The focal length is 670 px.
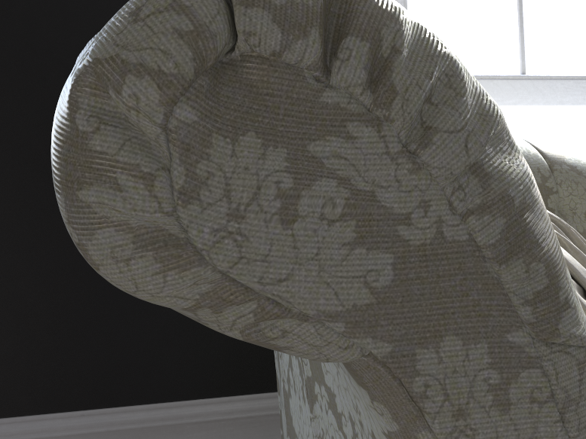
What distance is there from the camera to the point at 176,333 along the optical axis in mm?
1969

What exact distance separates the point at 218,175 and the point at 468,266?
0.15 metres

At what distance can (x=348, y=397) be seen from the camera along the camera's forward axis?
49 cm

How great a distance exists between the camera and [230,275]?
356 millimetres

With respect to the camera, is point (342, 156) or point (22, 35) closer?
point (342, 156)

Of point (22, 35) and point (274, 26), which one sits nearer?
point (274, 26)

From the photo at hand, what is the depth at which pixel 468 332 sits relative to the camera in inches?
14.8

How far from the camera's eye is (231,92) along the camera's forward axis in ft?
1.18

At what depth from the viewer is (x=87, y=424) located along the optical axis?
1.89 m

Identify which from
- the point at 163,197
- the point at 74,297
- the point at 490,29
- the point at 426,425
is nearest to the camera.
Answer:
the point at 163,197

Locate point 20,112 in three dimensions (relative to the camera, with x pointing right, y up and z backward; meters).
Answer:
(-0.77, 0.30, -1.92)

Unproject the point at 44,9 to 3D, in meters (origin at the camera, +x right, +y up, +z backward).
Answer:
(-0.71, 0.60, -1.95)

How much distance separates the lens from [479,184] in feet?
1.27

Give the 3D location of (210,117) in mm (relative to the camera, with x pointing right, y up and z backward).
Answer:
(-43, 53, -352)

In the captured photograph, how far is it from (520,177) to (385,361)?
0.14 meters

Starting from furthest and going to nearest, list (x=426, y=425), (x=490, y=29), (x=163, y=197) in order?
(x=490, y=29), (x=426, y=425), (x=163, y=197)

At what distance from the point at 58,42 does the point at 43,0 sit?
125 millimetres

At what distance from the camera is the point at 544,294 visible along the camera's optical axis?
0.39m

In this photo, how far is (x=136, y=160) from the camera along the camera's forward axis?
0.34m

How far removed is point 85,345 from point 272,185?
1.71m

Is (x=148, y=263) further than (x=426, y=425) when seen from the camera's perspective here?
No

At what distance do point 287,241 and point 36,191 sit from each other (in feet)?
5.64

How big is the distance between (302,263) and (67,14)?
1830mm
